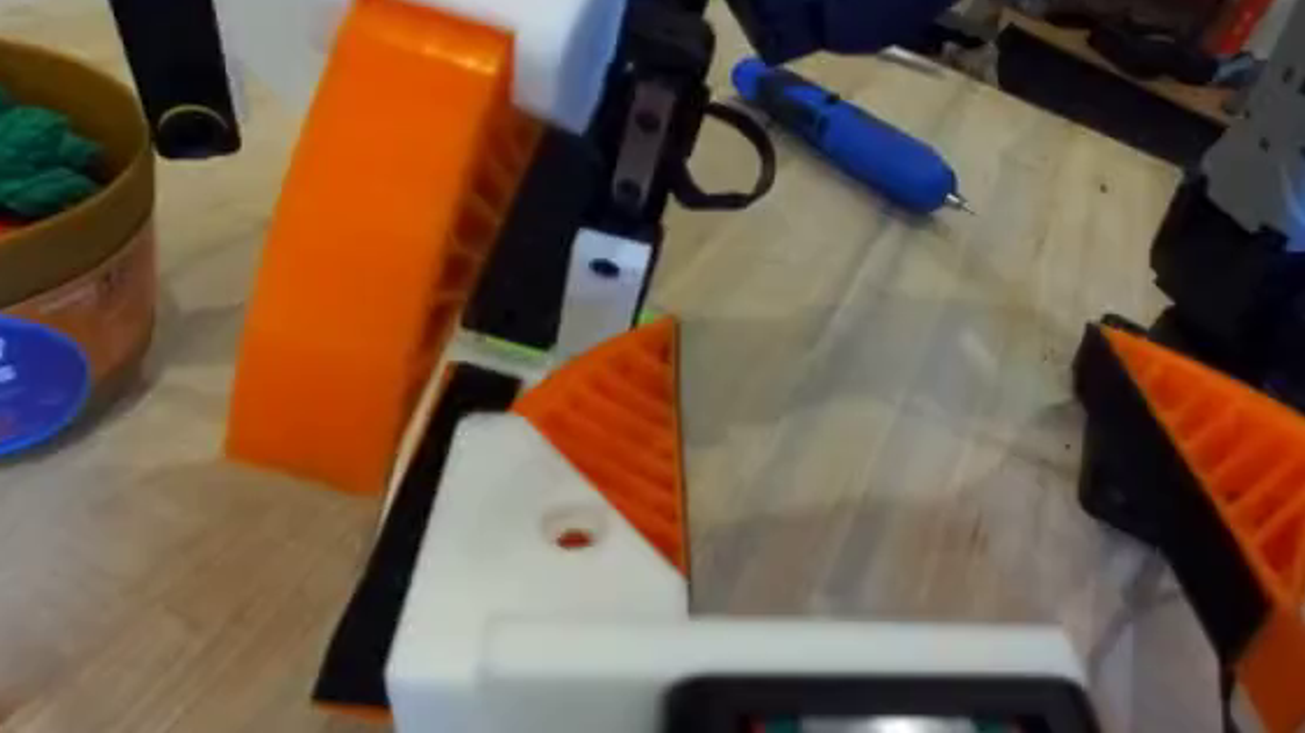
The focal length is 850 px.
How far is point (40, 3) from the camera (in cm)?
53.6
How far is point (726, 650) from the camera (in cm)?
10.7
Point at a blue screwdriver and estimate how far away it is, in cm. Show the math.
Position in the image: (873, 152)
Endpoints: (734, 73), (968, 206)
Size in the image = sqrt((968 - 734)^2 + (206 - 73)^2) = 269 px
True size: about 21.4 cm
Distance from the camera = focal length * true size / size in the image = 850 * 21.4 / 269 = 67.6 cm
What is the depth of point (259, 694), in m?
0.259
